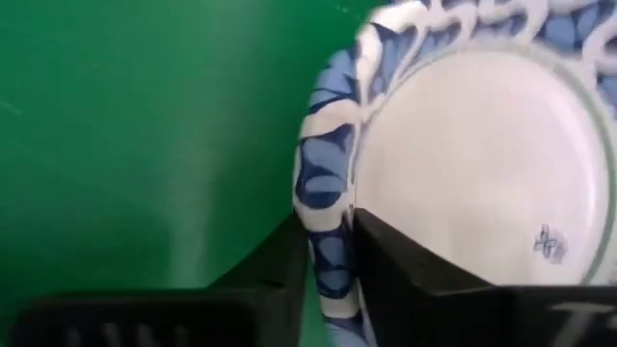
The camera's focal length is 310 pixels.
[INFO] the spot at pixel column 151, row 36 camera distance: 12.0 cm.
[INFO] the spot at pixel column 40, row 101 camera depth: 11.0 cm.
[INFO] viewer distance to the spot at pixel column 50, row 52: 11.2 cm.
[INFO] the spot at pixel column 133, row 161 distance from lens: 11.5 cm.
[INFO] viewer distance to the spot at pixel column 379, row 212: 11.7 cm.
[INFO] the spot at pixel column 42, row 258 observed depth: 10.7 cm.
